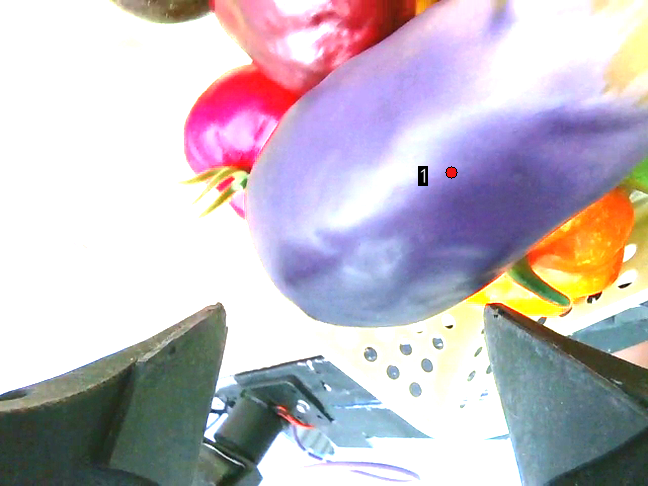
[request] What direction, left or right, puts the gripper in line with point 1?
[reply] right
